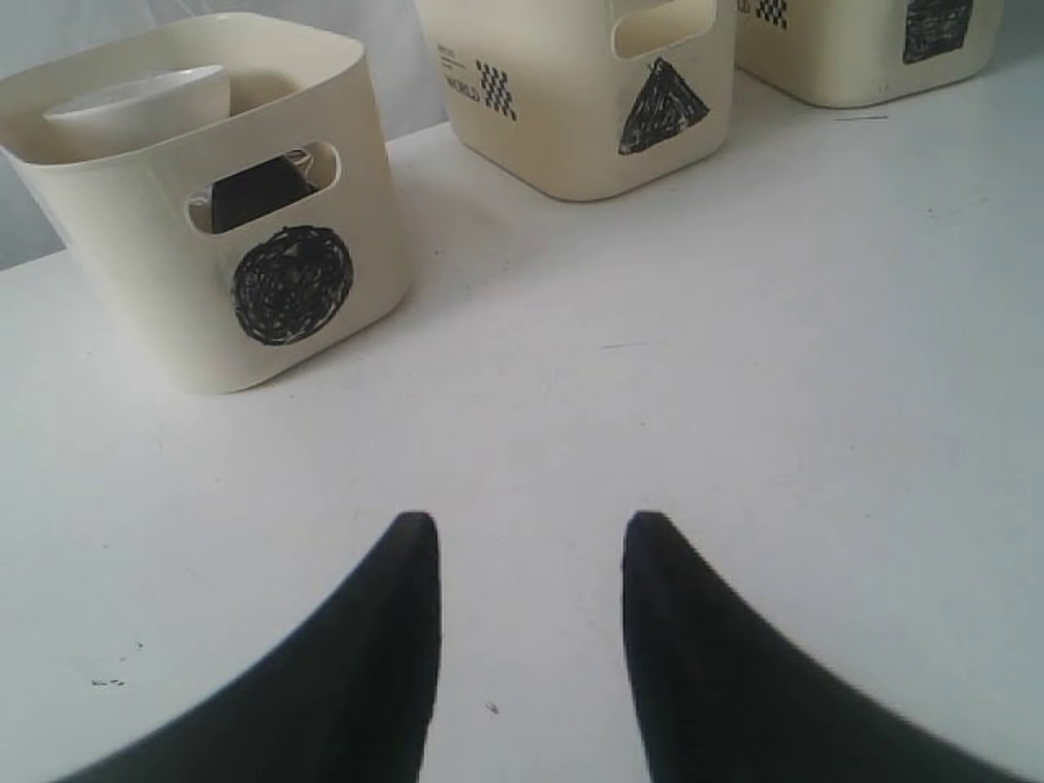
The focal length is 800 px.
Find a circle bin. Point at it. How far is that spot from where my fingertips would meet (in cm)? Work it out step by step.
Where the fingertips would meet: at (530, 569), depth ~ 12.0 cm
Circle bin: at (132, 278), depth ~ 37.9 cm
Ahead = object depth - fingertip depth = 37.9 - 12.0 = 25.9 cm
Right of the fingertips ~ -18.2 cm
Down from the fingertips ~ -6.8 cm
Total distance = sqrt(ahead**2 + right**2 + down**2) = sqrt(25.9**2 + (-18.2)**2 + (-6.8)**2) = 32.4 cm
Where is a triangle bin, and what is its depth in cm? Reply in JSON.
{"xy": [555, 132], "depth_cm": 51.9}
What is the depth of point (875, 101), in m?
0.58
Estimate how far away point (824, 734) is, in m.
0.07
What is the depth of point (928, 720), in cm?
6.8
